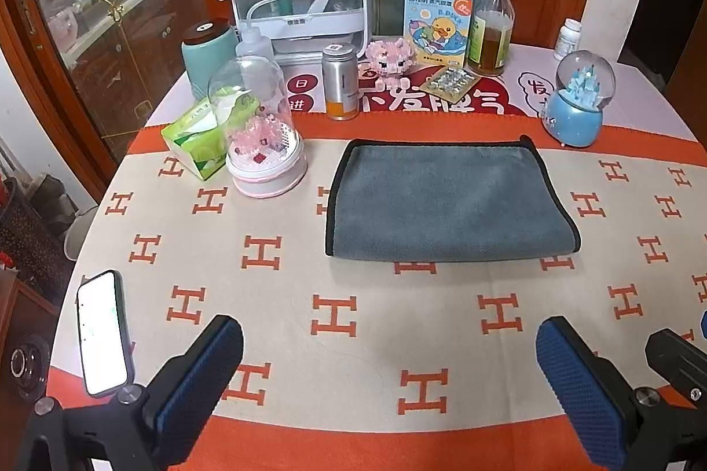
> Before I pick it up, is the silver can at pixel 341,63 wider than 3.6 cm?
yes
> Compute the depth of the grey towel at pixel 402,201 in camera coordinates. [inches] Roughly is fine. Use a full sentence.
From the lens, the grey towel at pixel 402,201 is about 17 in away.
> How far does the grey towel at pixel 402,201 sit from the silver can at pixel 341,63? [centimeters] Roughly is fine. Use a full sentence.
Going straight from the silver can at pixel 341,63 to the grey towel at pixel 402,201 covers 22 cm.
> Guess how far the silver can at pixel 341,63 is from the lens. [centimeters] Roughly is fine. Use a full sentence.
In this image, the depth of the silver can at pixel 341,63 is roughly 47 cm.
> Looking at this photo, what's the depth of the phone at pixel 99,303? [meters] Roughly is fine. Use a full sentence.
The range from the camera to the phone at pixel 99,303 is 0.33 m.
